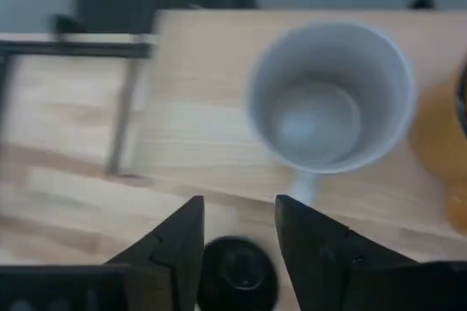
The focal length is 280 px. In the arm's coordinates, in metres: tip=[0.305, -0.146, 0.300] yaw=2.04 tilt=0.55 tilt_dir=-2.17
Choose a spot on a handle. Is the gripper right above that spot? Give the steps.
Handle: pixel (303, 187)
Spot straight below the gripper: (281, 193)
Offset right in the image ≈ 0.028 m
Offset up in the image ≈ 0.008 m
Image right, in the arm's axes = (cos(yaw), sin(yaw)) = (cos(2.04), sin(2.04)) = (-0.452, 0.892)
Image up, in the arm's axes = (-sin(yaw), cos(yaw)) = (-0.892, -0.452)
Move = offset right × image right + offset up × image up = 0.028 × (-0.452, 0.892) + 0.008 × (-0.892, -0.452) = (-0.020, 0.021) m
New position = tip + move = (0.305, -0.146) + (-0.020, 0.021) = (0.285, -0.125) m
Length of the move = √((-0.020)² + 0.021²) = 0.029 m
Lined up (within 0.02 m)? 0.029 ≥ 0.02, so no
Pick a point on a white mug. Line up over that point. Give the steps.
White mug: pixel (331, 95)
Spot straight below the gripper: (281, 193)
Offset right in the image ≈ 0.057 m
Offset up in the image ≈ 0.094 m
Image right, in the arm's axes = (cos(yaw), sin(yaw)) = (cos(2.04), sin(2.04)) = (-0.452, 0.892)
Image up, in the arm's axes = (-sin(yaw), cos(yaw)) = (-0.892, -0.452)
Move = offset right × image right + offset up × image up = 0.057 × (-0.452, 0.892) + 0.094 × (-0.892, -0.452) = (-0.110, 0.008) m
New position = tip + move = (0.305, -0.146) + (-0.110, 0.008) = (0.195, -0.138) m
Length of the move = √((-0.110)² + 0.008²) = 0.110 m
Already lined up (within 0.02 m)? 0.110 ≥ 0.02, so no
